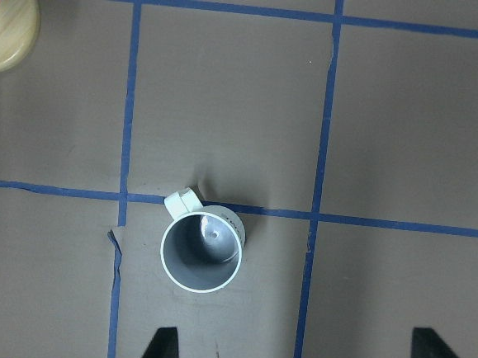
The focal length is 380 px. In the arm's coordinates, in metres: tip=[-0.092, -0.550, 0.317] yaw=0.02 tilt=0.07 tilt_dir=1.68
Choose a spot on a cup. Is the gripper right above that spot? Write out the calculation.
Cup: at (204, 239)
Spot straight below the gripper: (276, 234)
Error right in the image ≈ -0.090 m
Error up in the image ≈ -0.004 m
Image right, in the arm's axes = (cos(yaw), sin(yaw)) = (cos(0.02), sin(0.02)) = (1.000, 0.020)
Image up, in the arm's axes = (-sin(yaw), cos(yaw)) = (-0.020, 1.000)
Move = error right · image right + error up · image up = -0.090 · (1.000, 0.020) + (-0.004) · (-0.020, 1.000) = (-0.090, -0.006) m
New position = tip + move = (-0.092, -0.550) + (-0.090, -0.006) = (-0.182, -0.556) m
Distance to move = √((-0.090)² + (-0.006)²) = 0.090 m
Lined up (within 0.02 m)? 0.090 ≥ 0.02, so no
